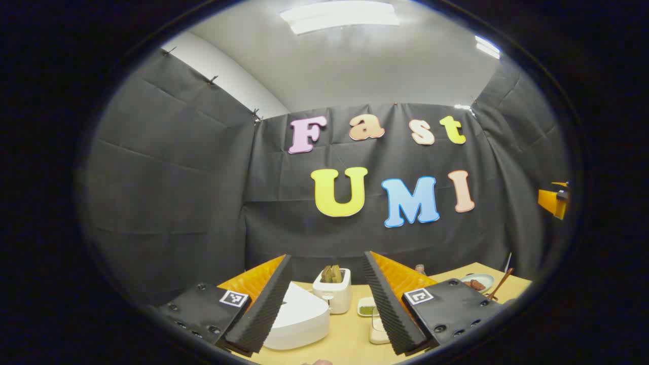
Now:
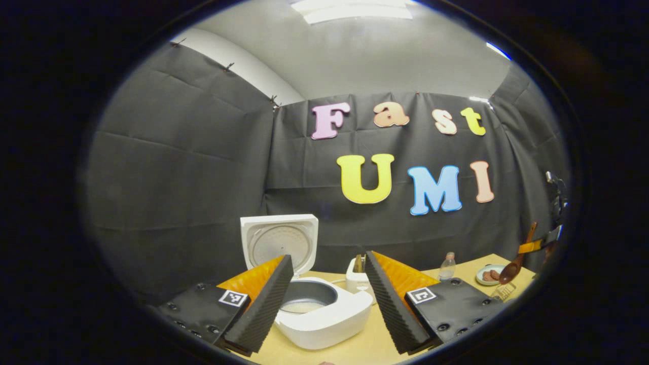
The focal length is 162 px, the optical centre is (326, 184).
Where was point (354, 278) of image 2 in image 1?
[320, 287]
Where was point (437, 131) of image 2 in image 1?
[413, 141]
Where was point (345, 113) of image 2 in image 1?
[321, 127]
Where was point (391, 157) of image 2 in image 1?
[365, 170]
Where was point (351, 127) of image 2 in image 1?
[326, 141]
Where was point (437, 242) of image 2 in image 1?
[413, 253]
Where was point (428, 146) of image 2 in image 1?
[403, 157]
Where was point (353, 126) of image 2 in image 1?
[328, 140]
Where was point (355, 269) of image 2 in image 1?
[322, 280]
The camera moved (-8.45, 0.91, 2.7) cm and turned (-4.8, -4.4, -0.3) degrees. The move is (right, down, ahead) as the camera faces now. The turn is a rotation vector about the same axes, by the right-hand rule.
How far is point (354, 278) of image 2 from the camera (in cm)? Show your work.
Same point in image 1: (320, 287)
Lens distortion: too large to triangulate
Estimated depth ≈ 50.1 cm
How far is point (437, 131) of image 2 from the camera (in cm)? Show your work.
Same point in image 1: (413, 141)
Lens distortion: too large to triangulate
Estimated depth ≈ 86.7 cm
